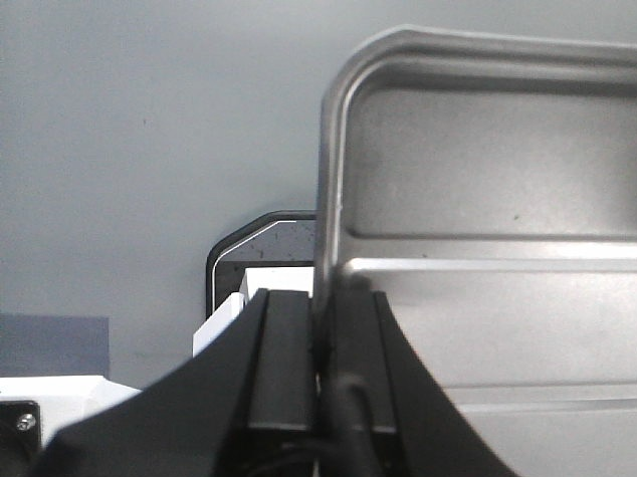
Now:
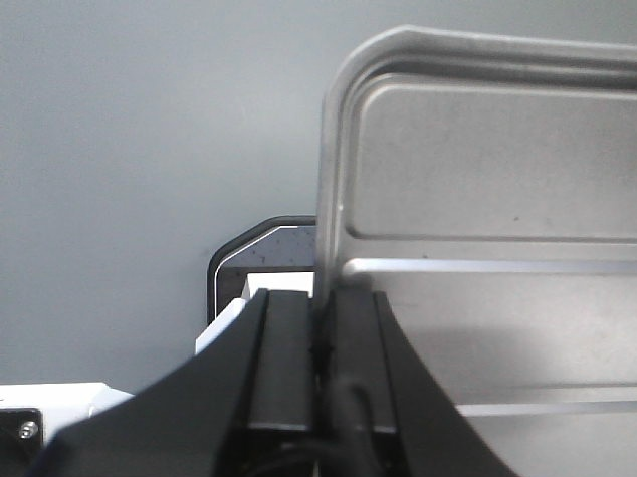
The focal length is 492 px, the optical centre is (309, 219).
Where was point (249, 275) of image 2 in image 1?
[247, 270]
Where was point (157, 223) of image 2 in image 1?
[155, 217]
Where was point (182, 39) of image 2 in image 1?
[182, 33]
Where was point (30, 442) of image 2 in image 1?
[29, 435]
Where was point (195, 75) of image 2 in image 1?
[195, 70]
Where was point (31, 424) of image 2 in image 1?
[29, 416]
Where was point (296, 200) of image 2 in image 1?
[295, 196]
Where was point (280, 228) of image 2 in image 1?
[279, 223]
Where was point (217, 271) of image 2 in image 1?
[215, 266]
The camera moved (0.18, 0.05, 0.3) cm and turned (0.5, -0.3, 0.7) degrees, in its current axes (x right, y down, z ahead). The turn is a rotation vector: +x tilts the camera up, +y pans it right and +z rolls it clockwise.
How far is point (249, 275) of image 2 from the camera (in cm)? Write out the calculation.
In image 1: (247, 270)
Lens distortion: small
Corrected for the turn = (247, 270) rotated by (-0.5, 0.3, -0.7) degrees = (250, 275)
Disparity in x = 250 - 249 = 1 px, too small to triangulate
Depth ≈ 80.0 cm
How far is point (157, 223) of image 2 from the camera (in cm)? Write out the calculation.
In image 1: (155, 217)
Lens distortion: small
Corrected for the turn = (155, 217) rotated by (-0.5, 0.3, -0.7) degrees = (158, 223)
Disparity in x = 158 - 157 = 1 px, too small to triangulate
Depth ≈ 100.8 cm
